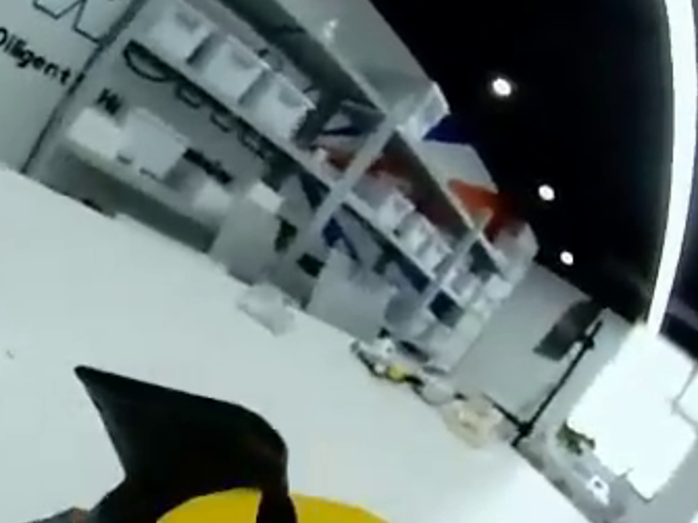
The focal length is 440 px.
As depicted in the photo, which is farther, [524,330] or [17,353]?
[524,330]

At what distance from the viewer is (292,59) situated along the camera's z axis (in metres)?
2.627

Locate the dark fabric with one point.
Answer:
(180, 432)

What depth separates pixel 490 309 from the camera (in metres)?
4.988

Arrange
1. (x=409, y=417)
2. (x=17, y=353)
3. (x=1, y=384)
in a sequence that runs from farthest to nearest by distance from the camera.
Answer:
(x=409, y=417), (x=17, y=353), (x=1, y=384)

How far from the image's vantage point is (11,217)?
1.641 ft

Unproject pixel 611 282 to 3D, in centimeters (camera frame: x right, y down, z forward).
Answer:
(363.6, 21.2, 531.3)

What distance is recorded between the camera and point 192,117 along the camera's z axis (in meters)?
2.474

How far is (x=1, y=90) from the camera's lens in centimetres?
165.7

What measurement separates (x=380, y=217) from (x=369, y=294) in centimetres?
140.9

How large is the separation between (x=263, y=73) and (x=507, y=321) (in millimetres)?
4357

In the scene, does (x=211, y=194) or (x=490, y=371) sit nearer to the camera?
(x=211, y=194)

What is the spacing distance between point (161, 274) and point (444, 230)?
12.195ft

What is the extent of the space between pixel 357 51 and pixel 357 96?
62.6 cm

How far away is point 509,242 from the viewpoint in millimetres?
5051

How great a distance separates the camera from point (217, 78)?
6.289 feet

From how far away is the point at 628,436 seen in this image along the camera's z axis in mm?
4345

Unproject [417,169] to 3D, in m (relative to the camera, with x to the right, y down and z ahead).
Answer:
(0.518, -0.678, 3.216)
